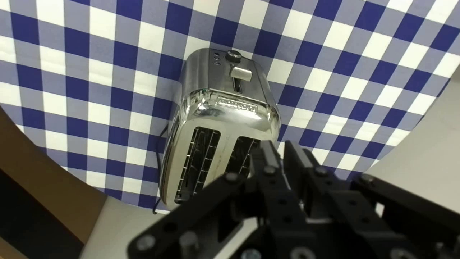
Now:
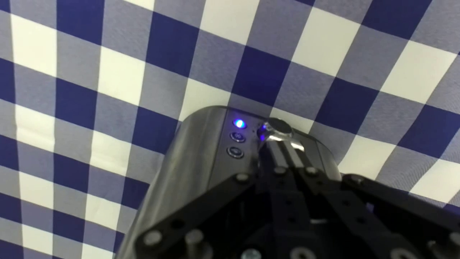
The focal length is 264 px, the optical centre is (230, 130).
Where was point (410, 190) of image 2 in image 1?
[304, 86]
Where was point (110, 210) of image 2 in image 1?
[144, 121]
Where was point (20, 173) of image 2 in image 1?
[89, 103]
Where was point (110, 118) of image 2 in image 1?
[145, 62]
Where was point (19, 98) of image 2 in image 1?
[91, 55]
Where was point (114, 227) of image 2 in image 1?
[147, 132]
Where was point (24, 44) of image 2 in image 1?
[97, 23]
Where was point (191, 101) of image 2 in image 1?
[189, 48]
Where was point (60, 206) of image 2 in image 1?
[113, 122]
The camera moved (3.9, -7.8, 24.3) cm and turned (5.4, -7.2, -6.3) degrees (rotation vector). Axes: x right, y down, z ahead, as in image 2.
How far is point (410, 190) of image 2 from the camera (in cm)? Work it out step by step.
Match in image 1: (304, 86)
Lens distortion: small
With the camera's turn undone = (304, 86) rotated by (-5.4, 7.2, 6.3) degrees = (344, 120)
Disparity in y = 120 - 190 = -70 px
Pixels from centre = 120 - 130 = -10 px
Depth = (focal length * move down - pixels from centre * move ahead) / disparity = (264 * (-7.8) - (-10) * 24.3) / (-70) = (-2059.2 - (-243)) / (-70) = -1816.2 / (-70) = 25.9 cm
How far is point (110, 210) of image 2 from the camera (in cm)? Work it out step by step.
Match in image 1: (144, 121)
Lens distortion: small
With the camera's turn undone = (144, 121) rotated by (-5.4, 7.2, 6.3) degrees = (180, 138)
Disparity in y = 138 - 210 = -72 px
Pixels from centre = 138 - 130 = 8 px
Depth = (focal length * move down - pixels from centre * move ahead) / disparity = (264 * (-7.8) - 8 * 24.3) / (-72) = (-2059.2 - 194.4) / (-72) = -2253.6 / (-72) = 31.3 cm
